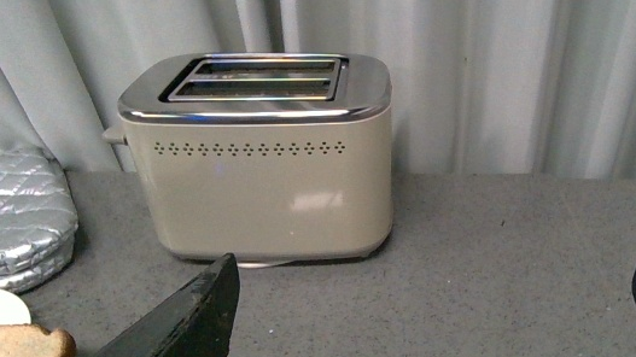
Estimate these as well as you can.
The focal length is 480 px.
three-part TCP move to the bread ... left by 10.4 inches, down by 9.0 inches, forward by 6.0 inches
